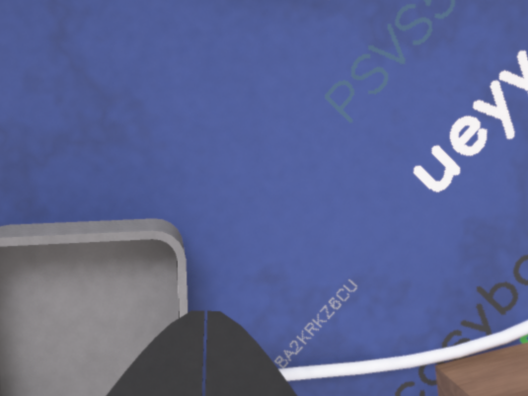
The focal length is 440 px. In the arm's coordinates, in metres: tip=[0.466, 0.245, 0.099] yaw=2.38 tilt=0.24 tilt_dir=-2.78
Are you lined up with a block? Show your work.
Block: at (489, 393)
Going straight down, the gripper lands at: (196, 274)
Offset right in the picture ~ 0.123 m
Offset up in the picture ~ -0.045 m
Picture right, in the arm's axes = (cos(yaw), sin(yaw)) = (cos(2.38), sin(2.38)) = (-0.724, 0.690)
Picture up, in the arm's axes = (-sin(yaw), cos(yaw)) = (-0.690, -0.724)
Move = offset right * picture right + offset up * picture up = 0.123 * (-0.724, 0.690) + (-0.045) * (-0.690, -0.724) = (-0.058, 0.117) m
Target = tip + move = (0.466, 0.245) + (-0.058, 0.117) = (0.408, 0.362) m
Distance to move = sqrt((-0.058)**2 + 0.117**2) = 0.131 m
Lined up (within 0.02 m)? 0.131 >= 0.02, so no
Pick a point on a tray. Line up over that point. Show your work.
Tray: at (65, 306)
Going straight down, the gripper lands at: (196, 274)
Offset right in the picture ~ -0.055 m
Offset up in the picture ~ -0.014 m
Picture right, in the arm's axes = (cos(yaw), sin(yaw)) = (cos(2.38), sin(2.38)) = (-0.724, 0.690)
Picture up, in the arm's axes = (-sin(yaw), cos(yaw)) = (-0.690, -0.724)
Move = offset right * picture right + offset up * picture up = -0.055 * (-0.724, 0.690) + (-0.014) * (-0.690, -0.724) = (0.049, -0.028) m
Target = tip + move = (0.466, 0.245) + (0.049, -0.028) = (0.515, 0.217) m
Distance to move = sqrt(0.049**2 + (-0.028)**2) = 0.056 m
Lined up before moving (within 0.02 m)? 0.056 >= 0.02, so no
